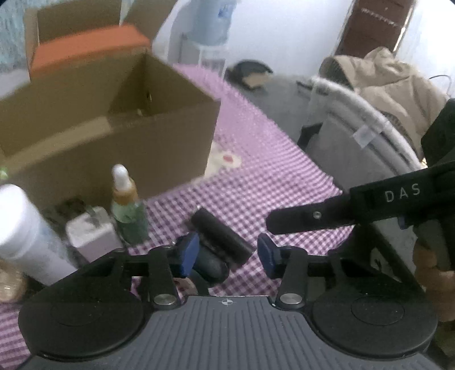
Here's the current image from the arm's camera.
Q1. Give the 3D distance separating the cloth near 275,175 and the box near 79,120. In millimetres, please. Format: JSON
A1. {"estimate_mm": 337}

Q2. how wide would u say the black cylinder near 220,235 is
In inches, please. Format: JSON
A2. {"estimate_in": 1}

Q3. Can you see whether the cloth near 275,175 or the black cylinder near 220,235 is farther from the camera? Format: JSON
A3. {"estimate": "cloth"}

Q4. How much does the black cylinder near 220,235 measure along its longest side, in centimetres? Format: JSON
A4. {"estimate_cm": 7}

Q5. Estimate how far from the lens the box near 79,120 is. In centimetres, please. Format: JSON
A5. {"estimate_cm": 29}

